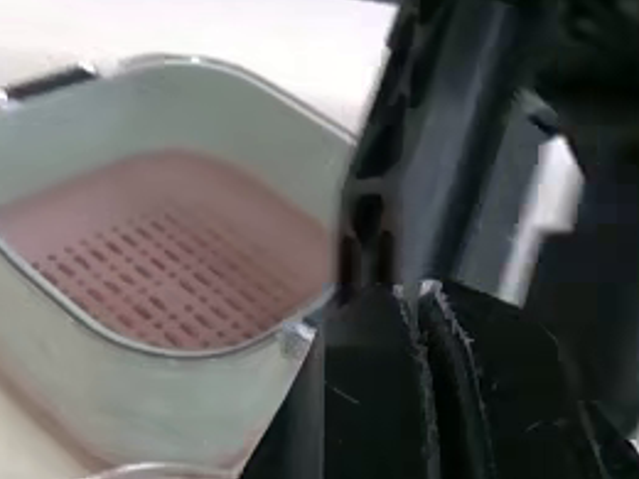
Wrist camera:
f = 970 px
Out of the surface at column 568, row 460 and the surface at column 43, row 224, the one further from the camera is the surface at column 43, row 224.
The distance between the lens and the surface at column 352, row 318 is 3.1 in.
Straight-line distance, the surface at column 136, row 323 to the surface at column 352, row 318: 11.5 in.
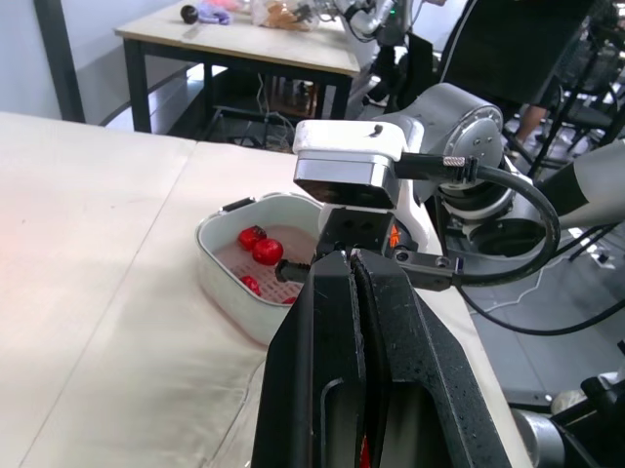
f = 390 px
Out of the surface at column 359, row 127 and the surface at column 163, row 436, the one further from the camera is the surface at column 163, row 436.
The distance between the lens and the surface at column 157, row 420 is 11.7 in.
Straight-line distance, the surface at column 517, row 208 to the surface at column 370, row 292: 11.4 in.
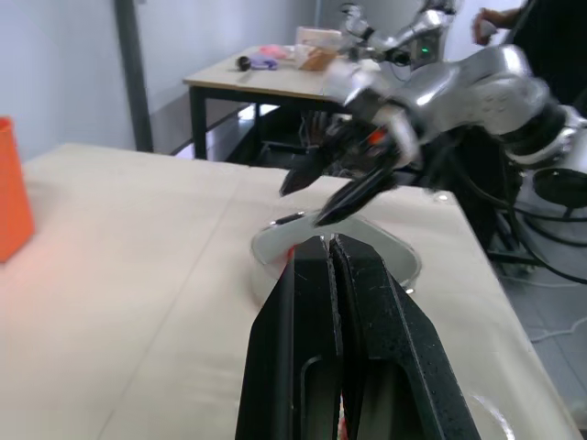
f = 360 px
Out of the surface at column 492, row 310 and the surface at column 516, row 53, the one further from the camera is the surface at column 492, row 310.
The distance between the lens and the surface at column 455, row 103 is 12.7 in.
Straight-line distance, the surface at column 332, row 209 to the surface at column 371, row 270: 10.0 in.
